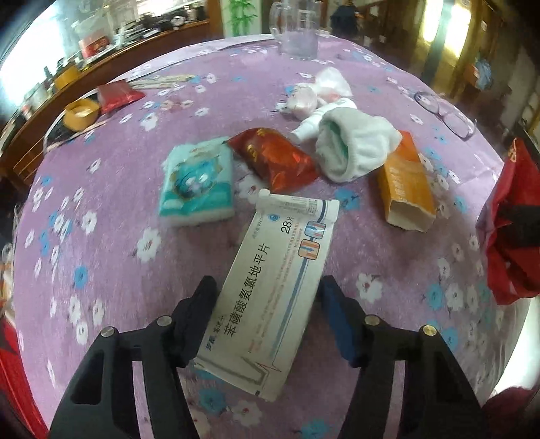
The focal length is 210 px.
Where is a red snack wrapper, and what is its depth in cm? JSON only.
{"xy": [275, 159], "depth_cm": 13.6}
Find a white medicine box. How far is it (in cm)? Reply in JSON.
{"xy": [273, 297], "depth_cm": 11.0}
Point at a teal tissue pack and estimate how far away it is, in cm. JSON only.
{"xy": [197, 182], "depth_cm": 14.0}
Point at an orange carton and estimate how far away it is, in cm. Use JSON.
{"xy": [405, 182], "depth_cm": 13.4}
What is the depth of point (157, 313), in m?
0.115
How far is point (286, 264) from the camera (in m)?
0.118
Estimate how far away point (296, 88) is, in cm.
19.8
